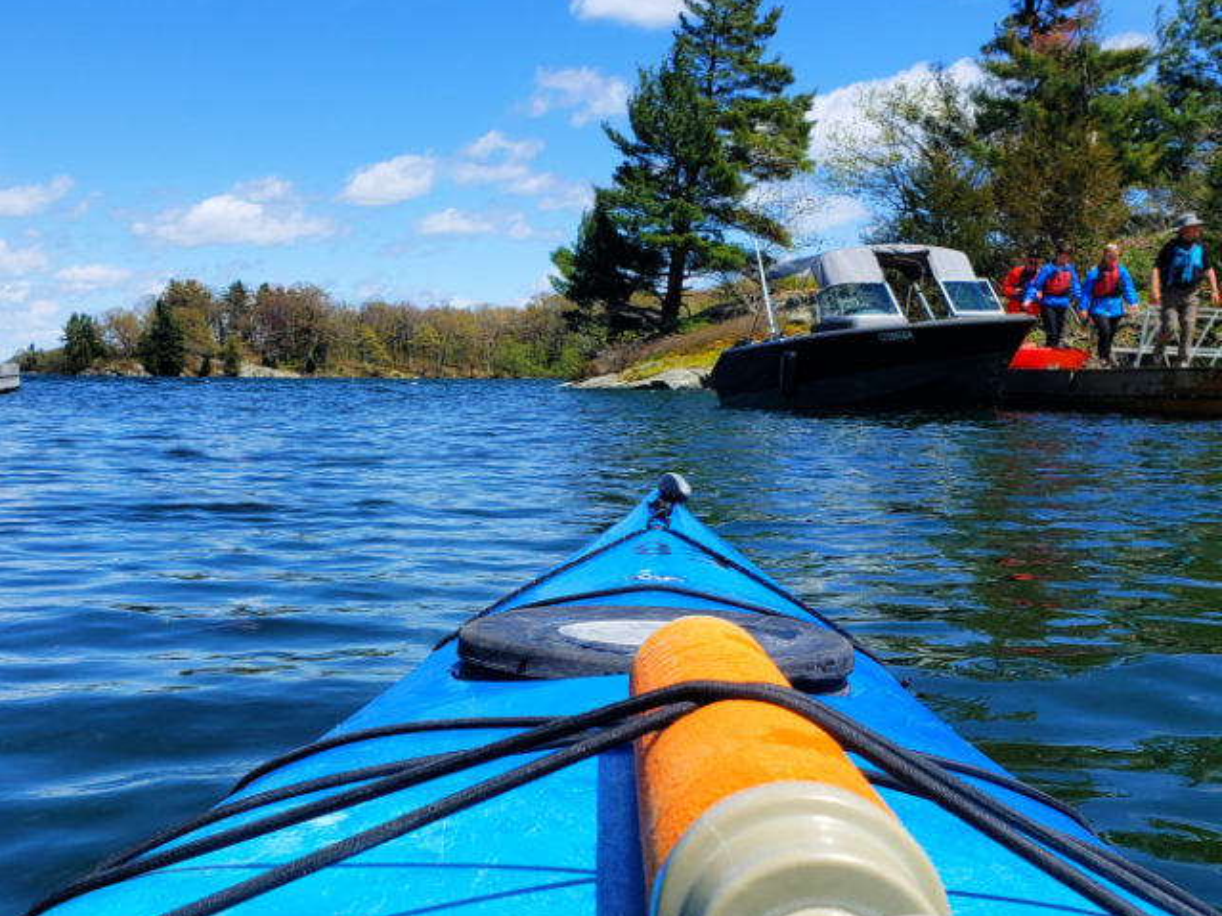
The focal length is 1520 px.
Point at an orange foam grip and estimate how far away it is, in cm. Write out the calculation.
Location: (720, 733)
Edges: (653, 884), (714, 616)
Size in the image = √((714 - 653)² + (884 - 616)²) = 275 px
True size ≈ 13.0 cm
Depth = focal length · true size / size in the image = 1520 · 13.0 / 275 = 71.9 cm
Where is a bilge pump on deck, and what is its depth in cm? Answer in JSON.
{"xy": [785, 909], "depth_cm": 66.9}
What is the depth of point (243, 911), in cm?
74.6
